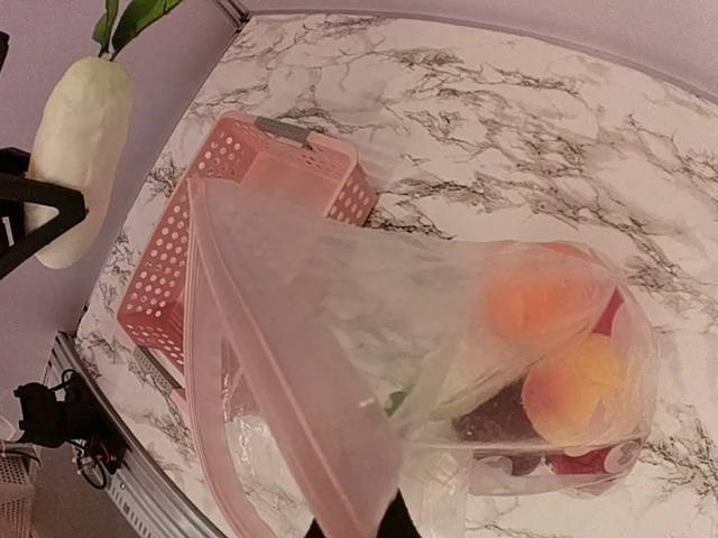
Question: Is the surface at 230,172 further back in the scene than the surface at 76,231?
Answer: Yes.

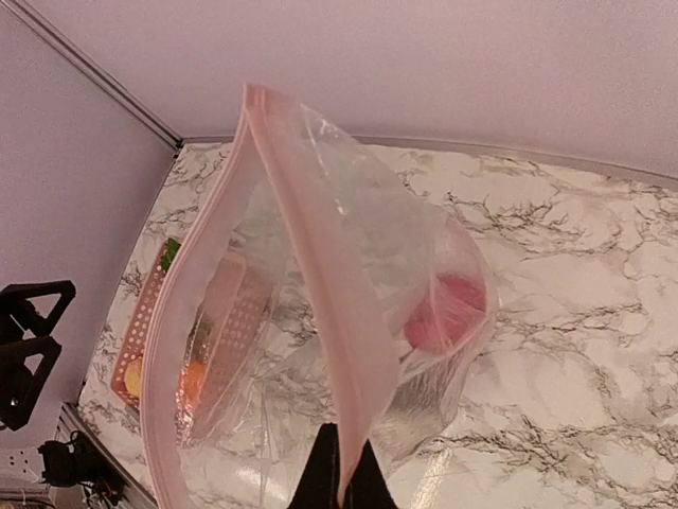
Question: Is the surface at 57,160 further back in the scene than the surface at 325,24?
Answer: Yes.

